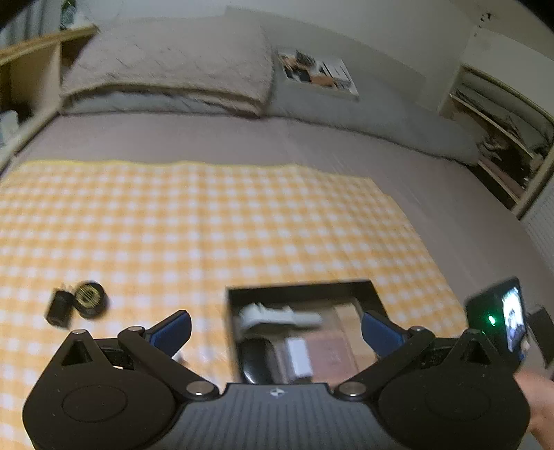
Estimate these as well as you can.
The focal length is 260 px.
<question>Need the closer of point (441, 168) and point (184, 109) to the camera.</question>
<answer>point (184, 109)</answer>
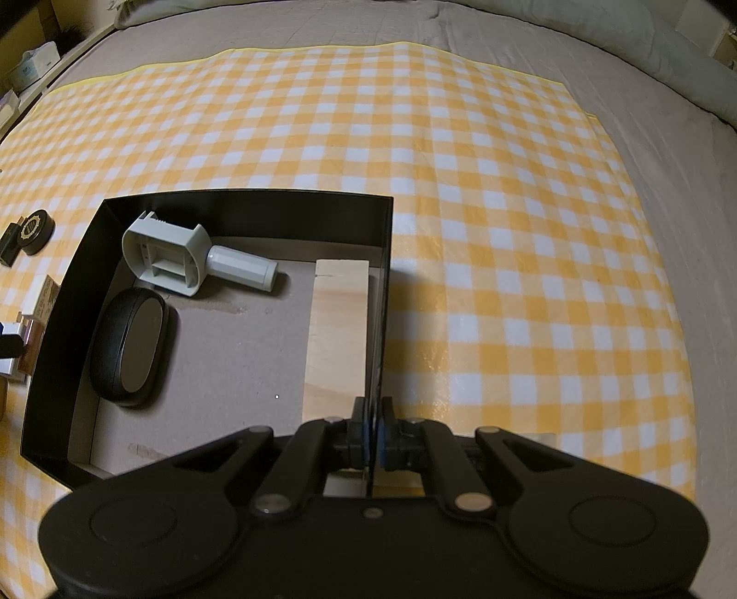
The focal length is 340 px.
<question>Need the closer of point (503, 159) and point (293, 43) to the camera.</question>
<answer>point (503, 159)</answer>
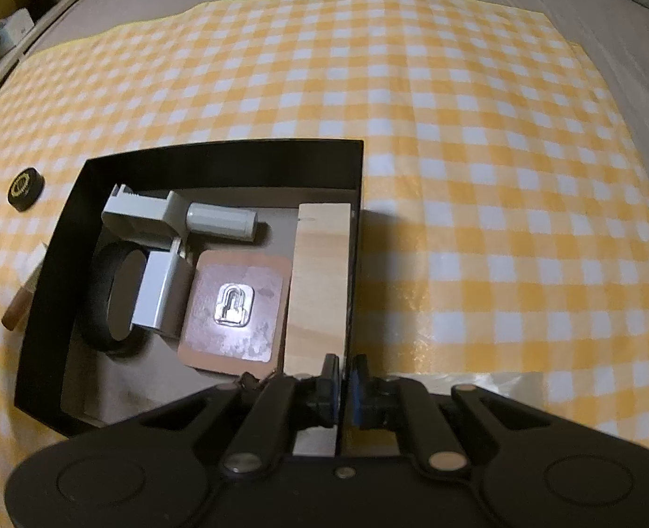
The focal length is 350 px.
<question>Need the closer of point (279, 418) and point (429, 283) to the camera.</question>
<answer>point (279, 418)</answer>
